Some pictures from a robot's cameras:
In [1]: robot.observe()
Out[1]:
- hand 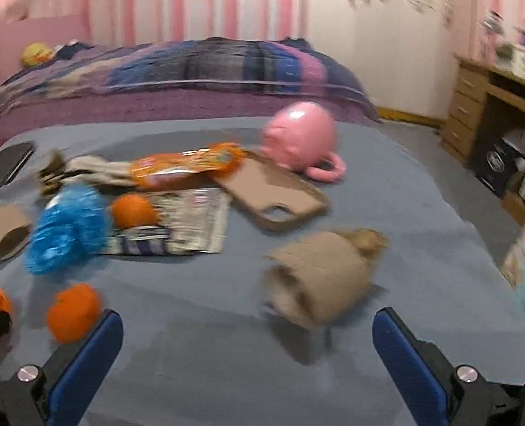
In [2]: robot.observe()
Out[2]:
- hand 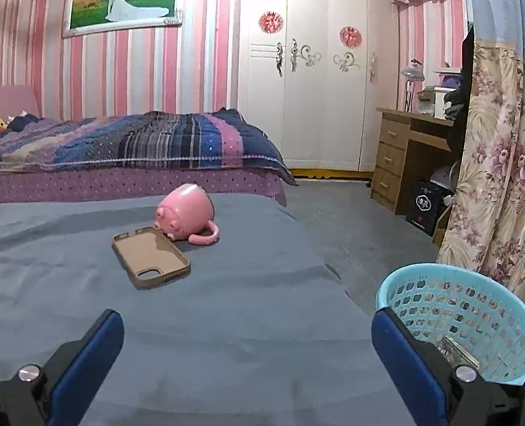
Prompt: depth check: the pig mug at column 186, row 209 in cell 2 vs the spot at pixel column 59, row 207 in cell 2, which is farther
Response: the spot at pixel column 59, row 207 in cell 2

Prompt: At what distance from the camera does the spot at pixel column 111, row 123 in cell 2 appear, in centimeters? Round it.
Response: ~192 centimetres

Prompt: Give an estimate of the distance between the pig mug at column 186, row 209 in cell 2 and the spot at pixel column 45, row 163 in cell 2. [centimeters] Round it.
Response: ~107 centimetres

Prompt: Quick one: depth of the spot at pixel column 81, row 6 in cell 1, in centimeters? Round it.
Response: ~223 centimetres

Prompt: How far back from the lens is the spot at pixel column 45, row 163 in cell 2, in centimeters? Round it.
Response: ~107 centimetres

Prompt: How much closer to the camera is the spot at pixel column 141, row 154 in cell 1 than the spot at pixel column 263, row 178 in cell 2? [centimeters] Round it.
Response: 88 centimetres

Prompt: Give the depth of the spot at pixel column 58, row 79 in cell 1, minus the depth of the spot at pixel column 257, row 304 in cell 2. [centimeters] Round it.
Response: 70 centimetres

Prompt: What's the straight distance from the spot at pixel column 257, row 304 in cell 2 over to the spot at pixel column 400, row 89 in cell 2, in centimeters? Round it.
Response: ~302 centimetres

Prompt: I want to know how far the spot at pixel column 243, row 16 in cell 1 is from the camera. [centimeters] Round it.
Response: ~249 centimetres

